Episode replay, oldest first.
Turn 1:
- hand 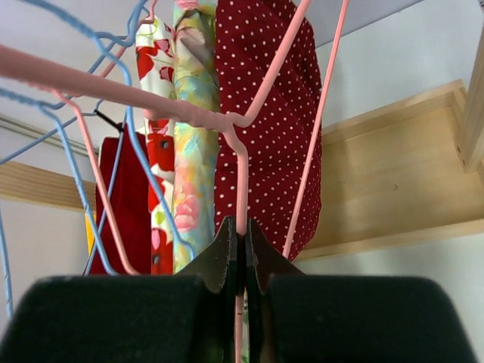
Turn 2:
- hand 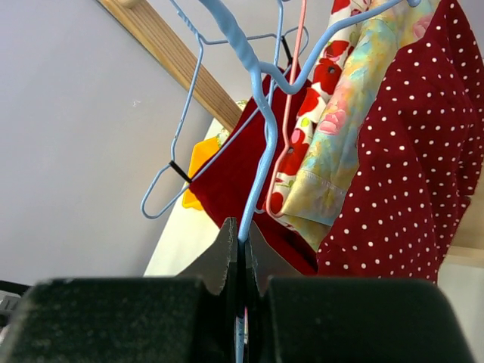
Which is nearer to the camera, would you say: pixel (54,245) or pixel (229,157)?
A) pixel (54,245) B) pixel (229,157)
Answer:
B
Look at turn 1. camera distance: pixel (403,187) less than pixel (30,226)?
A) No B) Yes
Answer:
B
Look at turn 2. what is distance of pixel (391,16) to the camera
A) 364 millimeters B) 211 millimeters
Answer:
A
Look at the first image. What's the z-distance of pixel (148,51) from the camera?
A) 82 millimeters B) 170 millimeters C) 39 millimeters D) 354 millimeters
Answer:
D
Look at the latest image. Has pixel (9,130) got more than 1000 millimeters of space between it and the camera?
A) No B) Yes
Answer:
A
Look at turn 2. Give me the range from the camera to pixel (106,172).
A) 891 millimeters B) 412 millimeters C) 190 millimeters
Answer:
A
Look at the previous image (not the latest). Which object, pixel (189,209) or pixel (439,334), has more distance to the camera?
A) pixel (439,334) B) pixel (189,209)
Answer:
B
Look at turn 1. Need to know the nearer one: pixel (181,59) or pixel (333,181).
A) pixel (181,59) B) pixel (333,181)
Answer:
A
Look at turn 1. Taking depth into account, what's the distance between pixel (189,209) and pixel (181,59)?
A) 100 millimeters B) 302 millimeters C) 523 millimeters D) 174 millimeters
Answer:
D
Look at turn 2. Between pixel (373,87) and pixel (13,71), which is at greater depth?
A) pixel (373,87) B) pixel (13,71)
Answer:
B
